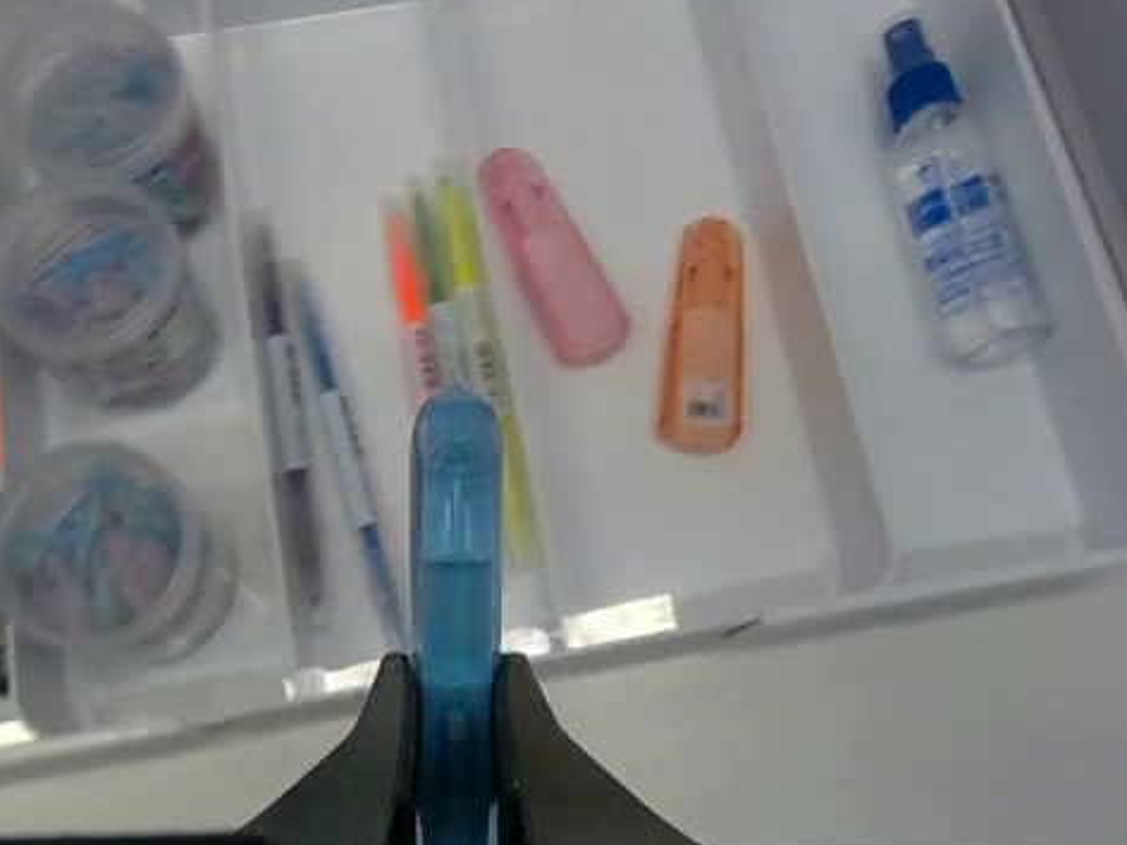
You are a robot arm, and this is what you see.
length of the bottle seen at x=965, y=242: 0.13 metres.
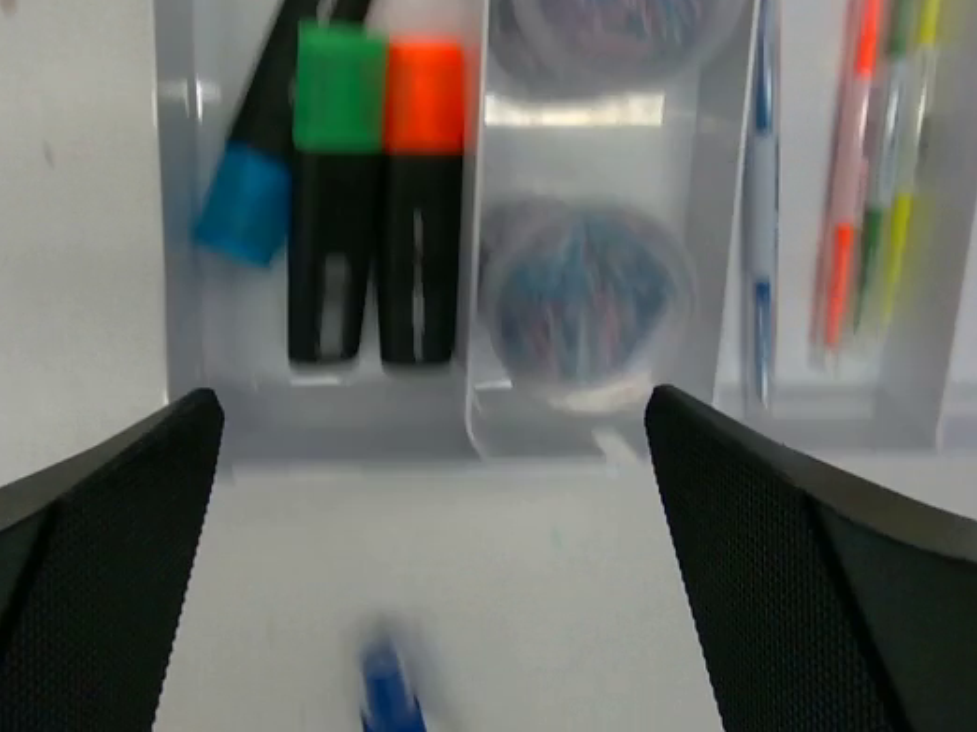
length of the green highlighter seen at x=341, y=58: 0.10 metres.
